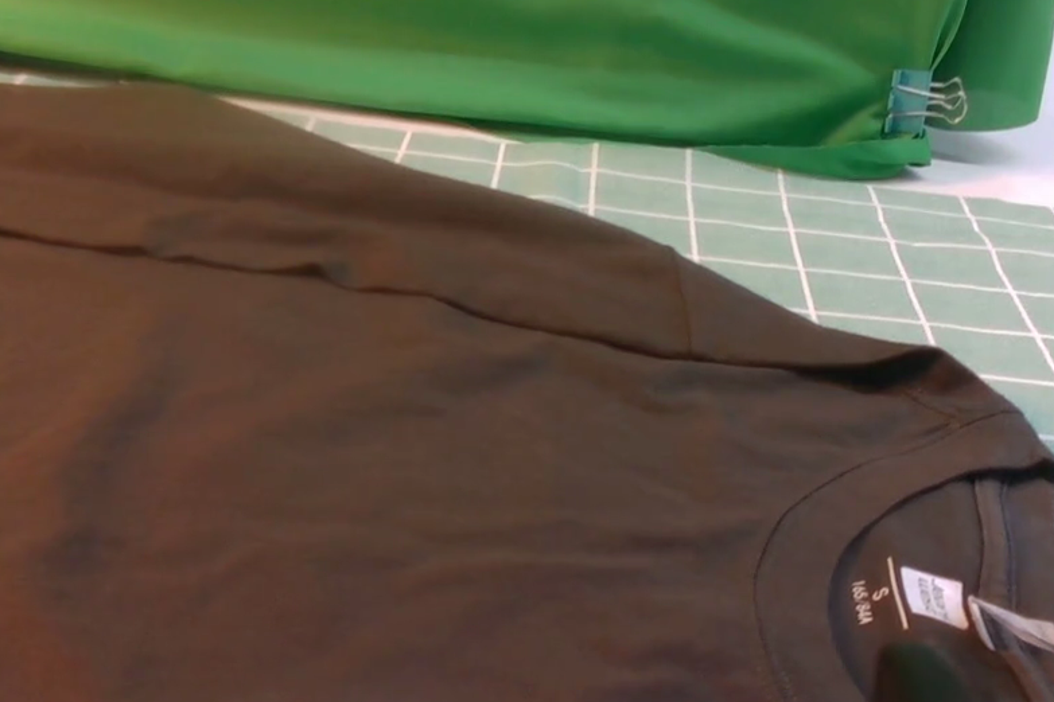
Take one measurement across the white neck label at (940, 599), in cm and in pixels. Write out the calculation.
Actual size: about 1.9 cm
Endpoints: (902, 588), (964, 606)
Size in pixels = sqrt((964 - 902)^2 + (606 - 588)^2) = 65 px
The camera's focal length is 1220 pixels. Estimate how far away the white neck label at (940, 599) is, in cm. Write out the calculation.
Distance = focal length * actual size / size in pixels = 1220 * 1.9 / 65 = 35.7 cm
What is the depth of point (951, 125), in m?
0.67
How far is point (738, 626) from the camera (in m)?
0.35
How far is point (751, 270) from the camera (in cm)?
55.1
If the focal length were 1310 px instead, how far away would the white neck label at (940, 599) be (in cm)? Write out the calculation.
Distance = focal length * actual size / size in pixels = 1310 * 1.9 / 65 = 38.3 cm
